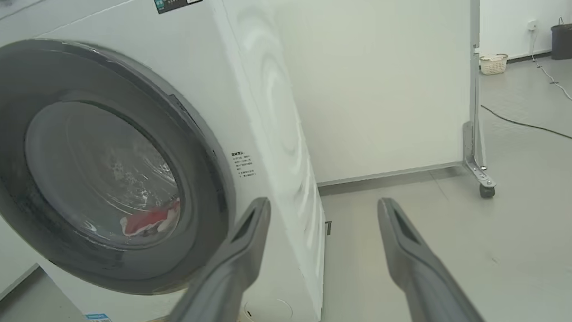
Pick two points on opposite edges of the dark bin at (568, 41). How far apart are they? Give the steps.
Real size ≈ 27.9 cm
Opposite edges: (568, 24), (568, 58)
Size in pixels = 58 − 24 = 34 px
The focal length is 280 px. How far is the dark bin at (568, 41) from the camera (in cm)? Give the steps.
Depth = focal length × real size ÷ size in pixels = 280 × 27.9 ÷ 34 = 229.8 cm
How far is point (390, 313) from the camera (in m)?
0.683
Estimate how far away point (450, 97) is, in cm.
97.0
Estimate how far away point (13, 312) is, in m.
1.009
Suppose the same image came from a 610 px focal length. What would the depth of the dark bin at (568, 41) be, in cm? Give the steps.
Depth = focal length × real size ÷ size in pixels = 610 × 27.9 ÷ 34 = 500.6 cm
